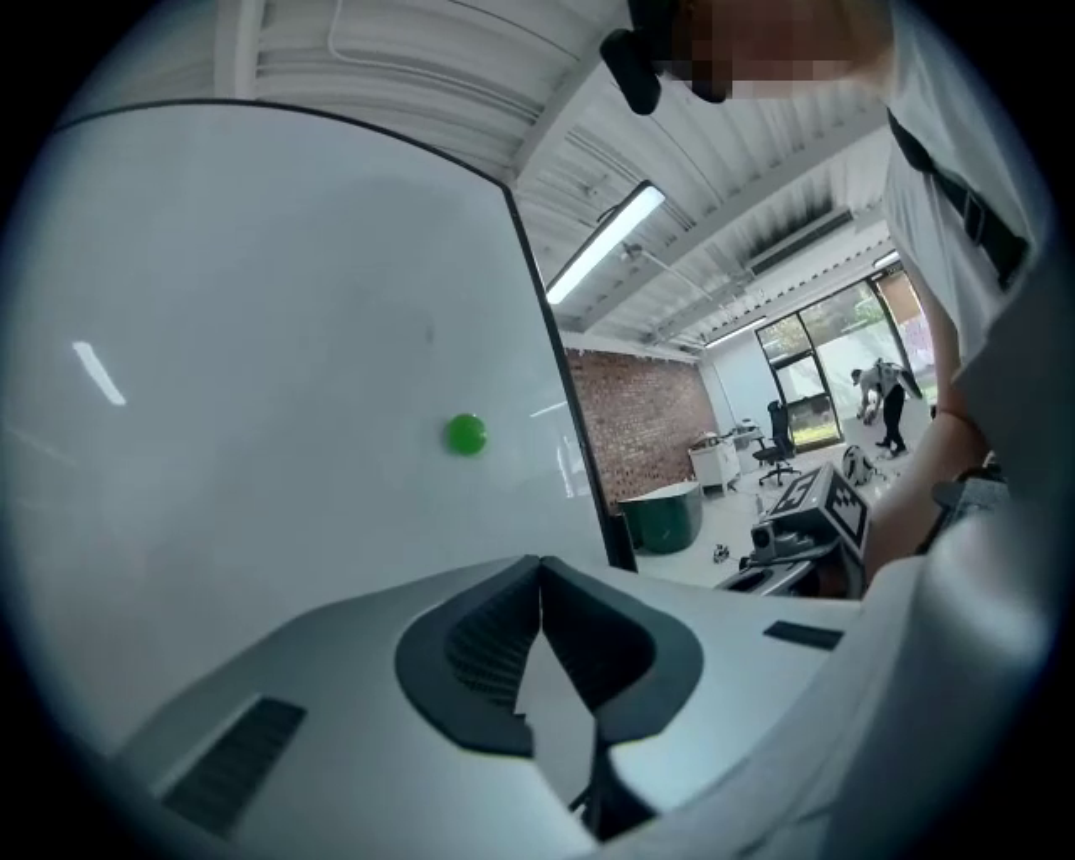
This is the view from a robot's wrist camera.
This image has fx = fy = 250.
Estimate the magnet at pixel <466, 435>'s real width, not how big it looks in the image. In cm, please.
About 3.6 cm
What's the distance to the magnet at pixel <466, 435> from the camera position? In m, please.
About 0.207 m
